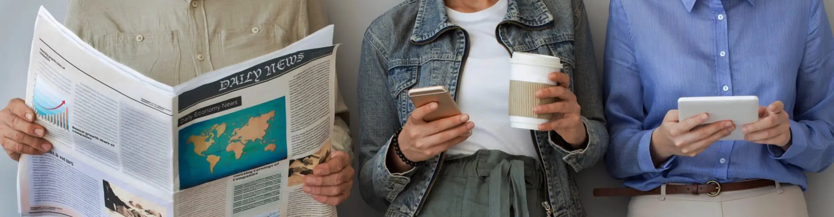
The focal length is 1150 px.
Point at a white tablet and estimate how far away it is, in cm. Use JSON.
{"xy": [722, 111], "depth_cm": 209.3}
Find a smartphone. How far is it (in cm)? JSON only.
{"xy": [436, 97], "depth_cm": 210.9}
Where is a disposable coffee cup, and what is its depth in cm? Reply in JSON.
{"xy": [528, 86], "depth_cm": 208.1}
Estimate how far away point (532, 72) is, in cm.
207.5
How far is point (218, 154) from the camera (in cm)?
209.1
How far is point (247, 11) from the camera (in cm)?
253.9
